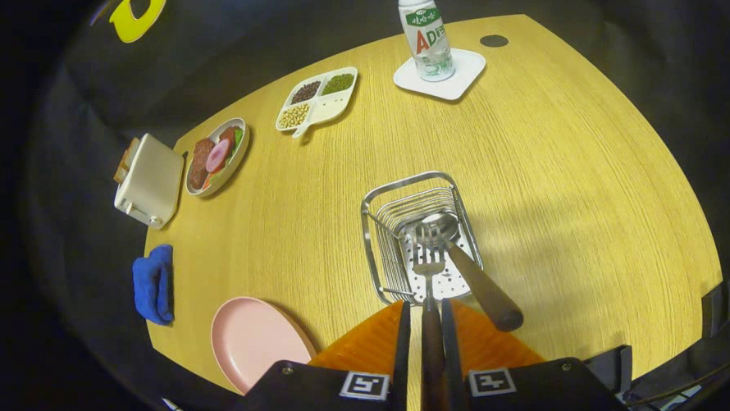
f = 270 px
Give me the range from the camera to the surface at (473, 343). Give it in cm. -> 8.8 centimeters.
Depth to the green label at (424, 30), please. Give it in cm. -> 28.4 centimeters.
Depth to the square white coaster at (462, 75), please. Give it in cm. -> 34.5 centimeters.
Estimate depth: the surface at (277, 297). Give it in cm. -> 30.2 centimeters.
The surface at (308, 278) — depth in cm? -> 29.5 centimeters.
Depth to the matte pink round plate at (255, 338), please. Give it in cm. -> 28.1 centimeters.
Does the camera see the orange ribbed mat at (485, 342) at a greater distance than the surface at (335, 39)? -> No.
